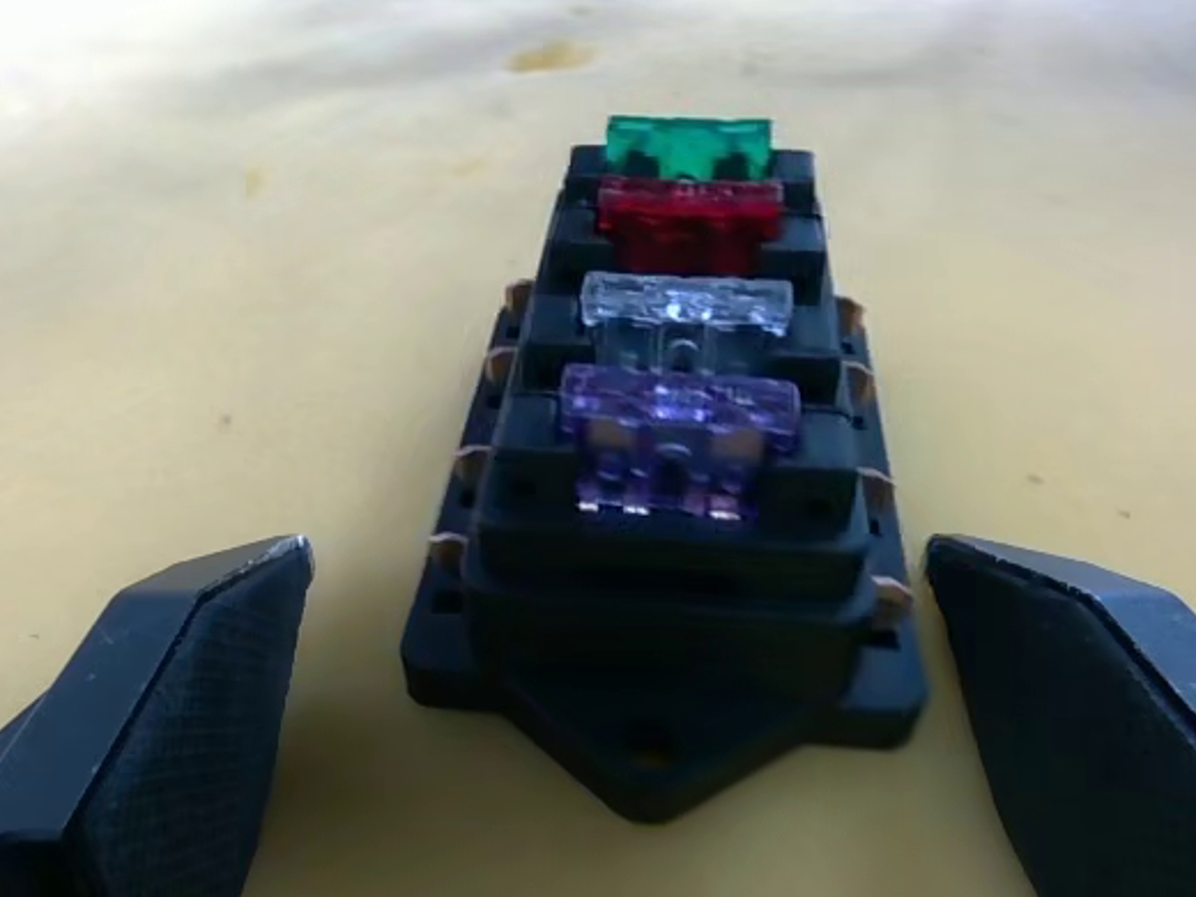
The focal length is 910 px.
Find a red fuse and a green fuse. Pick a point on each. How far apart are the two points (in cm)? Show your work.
Red fuse: pixel (668, 226), depth ≈ 11.6 cm
Green fuse: pixel (684, 146), depth ≈ 12.7 cm
Gap across the image ≈ 1.5 cm
Depth gap = 12.7 - 11.6 = 1.1 cm
Straight-line distance = √(gap across the image² + depth gap²) = √(1.5² + 1.1²) = 1.9 cm
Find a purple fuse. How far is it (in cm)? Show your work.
Pixel: (668, 440)
Opposite edges: (572, 437), (793, 449)
Size in the image = √((793 - 572)² + (449 - 437)²) = 221 px
True size ≈ 2.0 cm
Depth = focal length · true size / size in the image = 910 · 2.0 / 221 = 8.2 cm
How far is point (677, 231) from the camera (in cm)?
11.6
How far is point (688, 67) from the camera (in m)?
0.218
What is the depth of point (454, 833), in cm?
8.9
